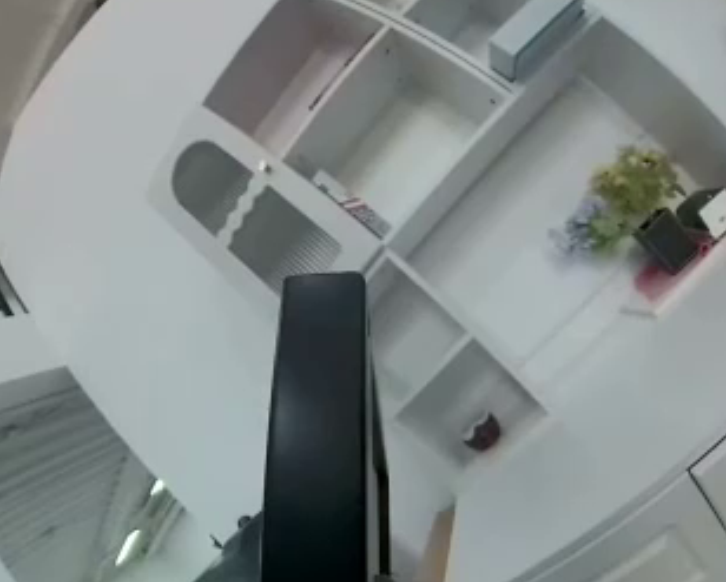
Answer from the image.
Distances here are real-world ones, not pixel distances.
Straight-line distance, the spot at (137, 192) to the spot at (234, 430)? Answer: ~104.4 centimeters
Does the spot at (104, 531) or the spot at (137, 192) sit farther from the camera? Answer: The spot at (104, 531) is further.
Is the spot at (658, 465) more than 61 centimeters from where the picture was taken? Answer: no
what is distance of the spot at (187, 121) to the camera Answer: Around 92.8 centimeters.
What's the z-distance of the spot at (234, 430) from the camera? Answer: Depth: 124.2 centimeters.
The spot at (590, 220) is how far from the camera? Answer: Roughly 79.1 centimeters from the viewpoint.
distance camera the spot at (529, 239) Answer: 92.6 centimeters, roughly.
